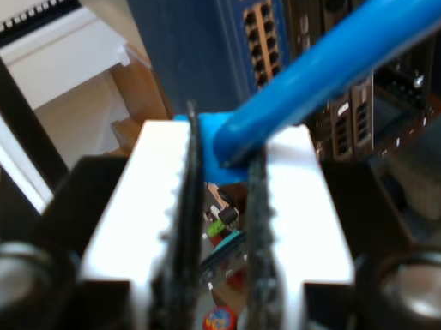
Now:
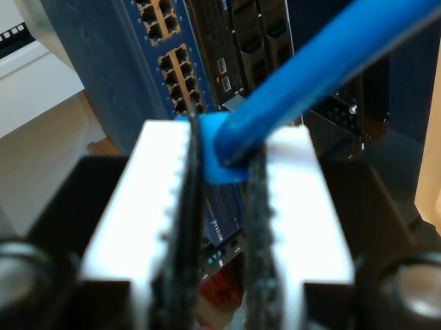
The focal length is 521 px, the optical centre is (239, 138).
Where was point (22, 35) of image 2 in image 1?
[69, 2]
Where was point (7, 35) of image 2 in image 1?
[53, 2]
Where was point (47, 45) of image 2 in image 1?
[96, 11]
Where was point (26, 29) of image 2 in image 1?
out of view
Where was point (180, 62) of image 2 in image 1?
[264, 18]
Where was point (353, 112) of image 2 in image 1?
[417, 85]
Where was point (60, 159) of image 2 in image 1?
[85, 135]
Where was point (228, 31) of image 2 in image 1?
out of view
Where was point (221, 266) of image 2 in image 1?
hidden
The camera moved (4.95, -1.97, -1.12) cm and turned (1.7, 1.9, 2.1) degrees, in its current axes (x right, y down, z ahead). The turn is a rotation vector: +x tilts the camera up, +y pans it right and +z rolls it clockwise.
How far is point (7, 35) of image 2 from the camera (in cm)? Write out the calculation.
Same point in image 1: (53, 2)
Lens distortion: small
Corrected for the turn = (53, 2) rotated by (-1.7, -1.9, -2.1) degrees = (30, 24)
Parallax in x = 30 - 7 = 23 px
Pixels from centre = 30 - 239 = -209 px
Depth = (focal length × move right - pixels from centre × move ahead) / parallax = (521 × 4.95 - (-209) × (-1.12)) / 23 = (2578.95 - 234.08) / 23 = 2344.87 / 23 = 102.0 cm
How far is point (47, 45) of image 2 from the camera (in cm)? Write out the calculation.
Same point in image 1: (96, 11)
Lens distortion: small
Corrected for the turn = (96, 11) rotated by (-1.7, -1.9, -2.1) degrees = (74, 32)
Parallax in x = 74 - 47 = 27 px
Pixels from centre = 74 - 239 = -165 px
Depth = (focal length × move right - pixels from centre × move ahead) / parallax = (521 × 4.95 - (-165) × (-1.12)) / 27 = (2578.95 - 184.8) / 27 = 2394.15 / 27 = 88.7 cm
